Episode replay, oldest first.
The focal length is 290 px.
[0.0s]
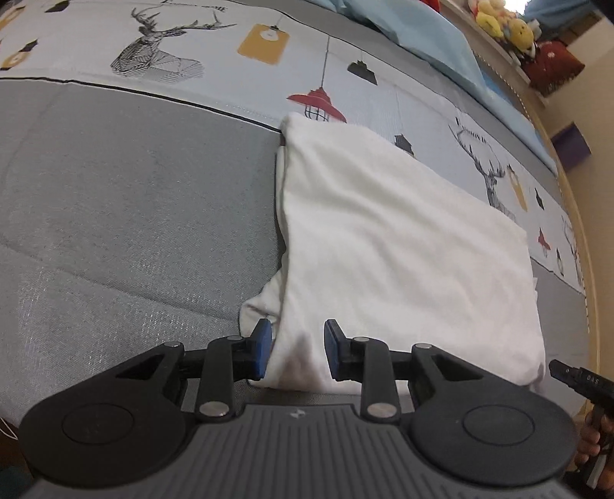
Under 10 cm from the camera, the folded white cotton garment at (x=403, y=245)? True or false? false
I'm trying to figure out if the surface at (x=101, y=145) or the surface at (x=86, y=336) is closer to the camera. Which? surface at (x=86, y=336)
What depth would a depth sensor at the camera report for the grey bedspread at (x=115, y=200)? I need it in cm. 20.2
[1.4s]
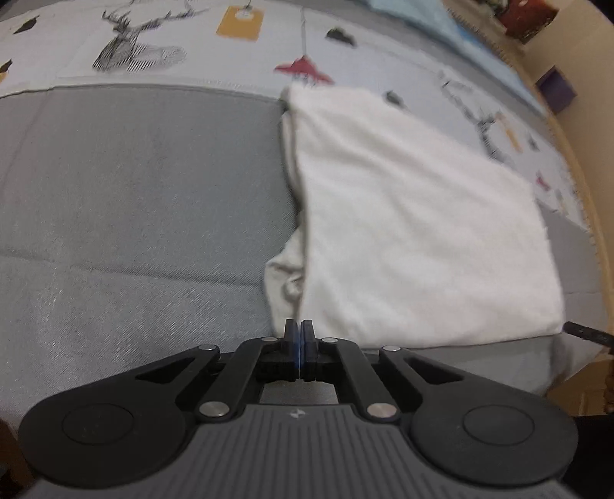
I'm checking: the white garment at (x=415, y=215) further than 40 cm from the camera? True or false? false
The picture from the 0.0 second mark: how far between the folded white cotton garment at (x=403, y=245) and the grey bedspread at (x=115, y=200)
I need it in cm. 27.7
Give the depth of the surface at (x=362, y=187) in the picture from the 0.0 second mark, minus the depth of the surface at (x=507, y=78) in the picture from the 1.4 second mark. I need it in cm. -37.1
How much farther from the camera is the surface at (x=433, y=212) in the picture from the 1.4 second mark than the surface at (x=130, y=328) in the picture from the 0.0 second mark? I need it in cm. 10.5
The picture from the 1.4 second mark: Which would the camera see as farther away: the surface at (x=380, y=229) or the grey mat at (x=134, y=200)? surface at (x=380, y=229)
